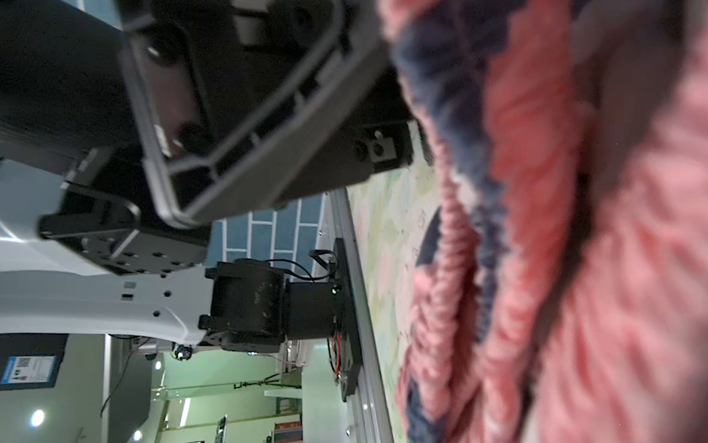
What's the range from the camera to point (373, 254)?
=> 37.9cm.
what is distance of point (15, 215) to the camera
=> 27.1cm.
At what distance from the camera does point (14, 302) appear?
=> 36.9cm.
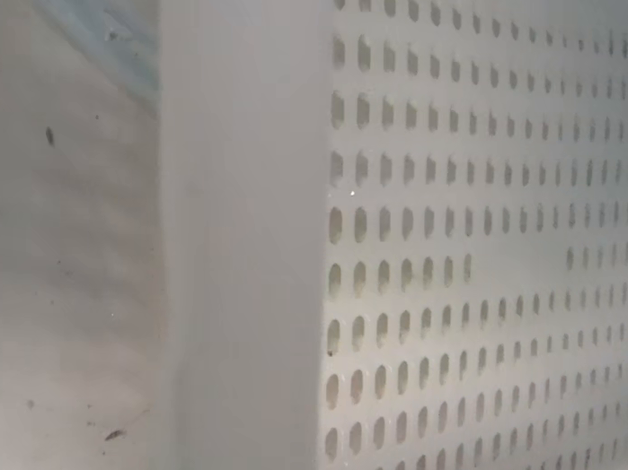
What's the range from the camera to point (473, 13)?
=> 19.2cm.
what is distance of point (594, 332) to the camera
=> 24.1cm.
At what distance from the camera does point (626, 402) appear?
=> 25.5cm.
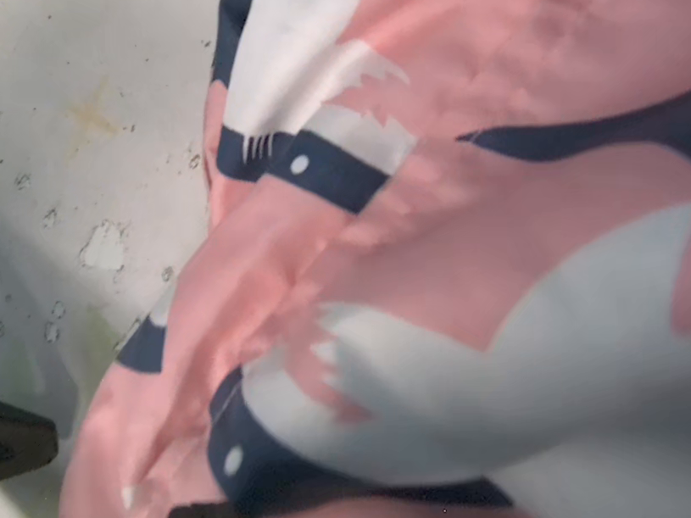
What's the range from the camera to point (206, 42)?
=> 18.4cm.
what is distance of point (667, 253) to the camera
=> 10.1cm.
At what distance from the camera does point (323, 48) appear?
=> 12.9cm.
